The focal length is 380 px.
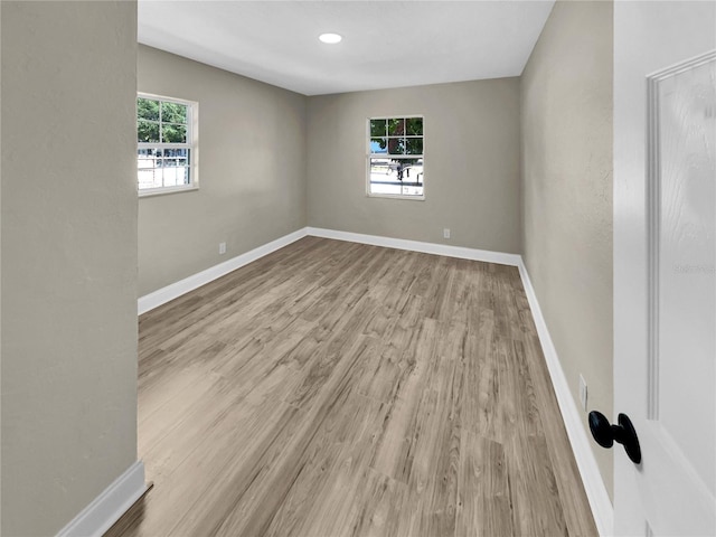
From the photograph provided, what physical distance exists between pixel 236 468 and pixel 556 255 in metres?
2.23

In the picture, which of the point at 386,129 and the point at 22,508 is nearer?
the point at 22,508

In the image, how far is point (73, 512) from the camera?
4.32 feet

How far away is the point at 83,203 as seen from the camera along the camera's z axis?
4.13 feet

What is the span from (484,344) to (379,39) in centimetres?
273

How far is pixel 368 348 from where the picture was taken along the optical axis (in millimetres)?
2883

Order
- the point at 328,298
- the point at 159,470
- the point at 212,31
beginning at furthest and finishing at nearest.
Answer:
the point at 328,298
the point at 212,31
the point at 159,470

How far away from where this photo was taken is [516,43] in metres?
3.43

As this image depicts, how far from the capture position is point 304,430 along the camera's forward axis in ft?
6.51

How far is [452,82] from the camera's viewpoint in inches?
203

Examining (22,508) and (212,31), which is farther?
(212,31)

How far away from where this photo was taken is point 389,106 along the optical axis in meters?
5.66

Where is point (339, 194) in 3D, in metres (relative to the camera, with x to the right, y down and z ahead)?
(-0.31, -1.23, 6.33)

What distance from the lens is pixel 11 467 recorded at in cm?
110

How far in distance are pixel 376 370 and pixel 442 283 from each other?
211 centimetres

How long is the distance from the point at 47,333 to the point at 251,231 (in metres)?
4.17

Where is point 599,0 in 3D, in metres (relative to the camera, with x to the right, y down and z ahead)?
(1.00, -1.11, 1.59)

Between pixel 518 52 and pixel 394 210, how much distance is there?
2.74 metres

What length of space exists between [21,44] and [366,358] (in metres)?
2.32

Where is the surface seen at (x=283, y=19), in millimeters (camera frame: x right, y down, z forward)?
(-563, -1885, 2891)

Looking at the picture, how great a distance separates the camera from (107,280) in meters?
1.38

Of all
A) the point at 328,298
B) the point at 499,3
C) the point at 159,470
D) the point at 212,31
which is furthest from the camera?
the point at 328,298

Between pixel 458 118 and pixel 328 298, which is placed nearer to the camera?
pixel 328 298
